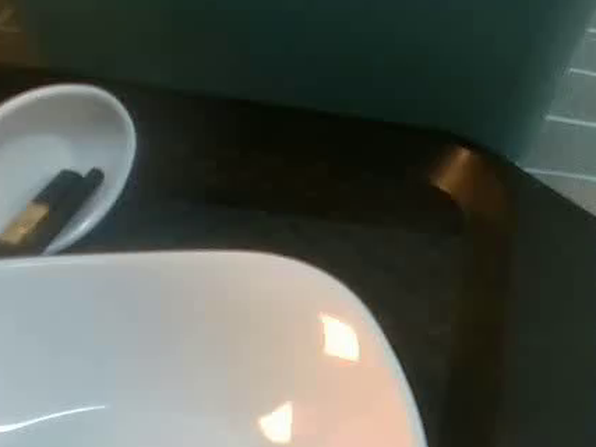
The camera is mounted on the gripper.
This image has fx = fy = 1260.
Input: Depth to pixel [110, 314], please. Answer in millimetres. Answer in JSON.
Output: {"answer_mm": 307}
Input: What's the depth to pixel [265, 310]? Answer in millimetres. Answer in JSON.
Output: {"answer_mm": 304}
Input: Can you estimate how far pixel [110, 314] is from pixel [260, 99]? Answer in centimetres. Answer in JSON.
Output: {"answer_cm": 13.8}
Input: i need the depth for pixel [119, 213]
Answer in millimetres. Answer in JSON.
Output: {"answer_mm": 386}
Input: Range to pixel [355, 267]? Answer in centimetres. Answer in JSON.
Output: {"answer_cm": 37.0}
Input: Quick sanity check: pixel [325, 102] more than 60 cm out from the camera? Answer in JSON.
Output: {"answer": false}
